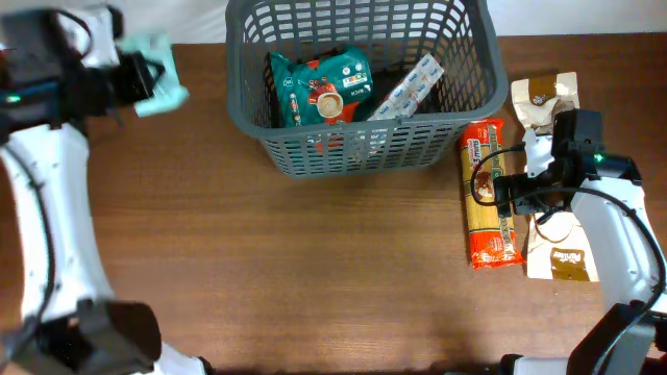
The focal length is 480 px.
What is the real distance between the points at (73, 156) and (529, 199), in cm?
63.3
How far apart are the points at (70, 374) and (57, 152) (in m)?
0.207
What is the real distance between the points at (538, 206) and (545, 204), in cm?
2.9
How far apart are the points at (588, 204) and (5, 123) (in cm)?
61.7
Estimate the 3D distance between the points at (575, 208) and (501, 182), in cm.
20.7
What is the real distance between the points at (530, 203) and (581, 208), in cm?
18.7
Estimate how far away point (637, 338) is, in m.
0.413
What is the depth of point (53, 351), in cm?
45.2
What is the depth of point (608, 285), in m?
0.484
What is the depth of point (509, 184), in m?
0.774
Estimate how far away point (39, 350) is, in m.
0.401
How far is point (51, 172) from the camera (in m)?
0.441
